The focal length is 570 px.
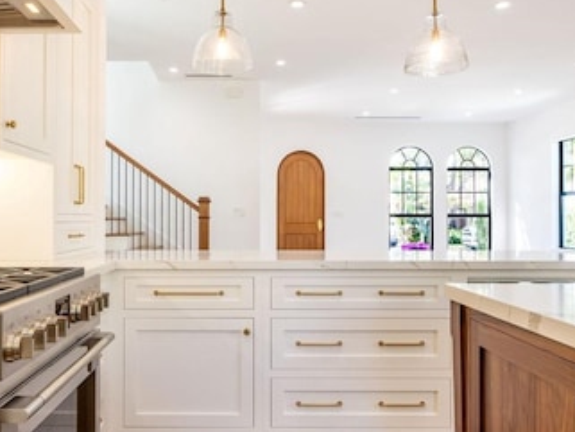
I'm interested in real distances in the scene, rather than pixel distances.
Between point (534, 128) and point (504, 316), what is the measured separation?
923 centimetres

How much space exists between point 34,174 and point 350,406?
5.69ft

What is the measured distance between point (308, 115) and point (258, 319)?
7.49m

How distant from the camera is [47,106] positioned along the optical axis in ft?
7.24

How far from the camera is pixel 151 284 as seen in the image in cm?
261

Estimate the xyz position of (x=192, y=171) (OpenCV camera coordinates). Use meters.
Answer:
(-1.18, -0.55, 6.98)

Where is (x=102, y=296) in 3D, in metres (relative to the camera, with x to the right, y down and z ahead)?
(-0.61, 0.27, 1.86)

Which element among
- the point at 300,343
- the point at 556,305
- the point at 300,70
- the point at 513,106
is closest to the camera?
the point at 556,305

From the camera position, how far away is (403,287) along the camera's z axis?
267cm

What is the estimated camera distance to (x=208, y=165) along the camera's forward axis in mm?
6982

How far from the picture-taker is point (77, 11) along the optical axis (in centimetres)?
246

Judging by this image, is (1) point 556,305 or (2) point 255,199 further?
(2) point 255,199

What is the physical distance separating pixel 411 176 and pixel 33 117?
29.6ft

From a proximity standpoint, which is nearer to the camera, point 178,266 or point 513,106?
point 178,266

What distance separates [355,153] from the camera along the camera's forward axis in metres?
10.3

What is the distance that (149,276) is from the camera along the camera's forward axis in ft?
8.56

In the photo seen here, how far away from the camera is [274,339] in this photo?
2.64 metres

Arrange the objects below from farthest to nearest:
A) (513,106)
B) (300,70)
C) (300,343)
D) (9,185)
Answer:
(513,106)
(300,70)
(300,343)
(9,185)

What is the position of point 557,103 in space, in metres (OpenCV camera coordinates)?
(4.02, -1.68, 8.74)

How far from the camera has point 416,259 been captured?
2.73 m

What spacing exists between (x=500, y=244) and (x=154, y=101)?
6.99 m

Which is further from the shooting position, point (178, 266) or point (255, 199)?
point (255, 199)

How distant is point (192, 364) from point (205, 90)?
16.1ft
